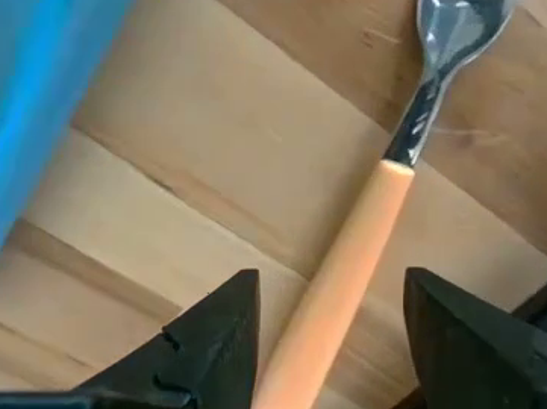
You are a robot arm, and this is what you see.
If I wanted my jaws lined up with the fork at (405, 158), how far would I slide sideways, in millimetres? right 21
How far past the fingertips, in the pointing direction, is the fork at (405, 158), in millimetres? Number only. 35
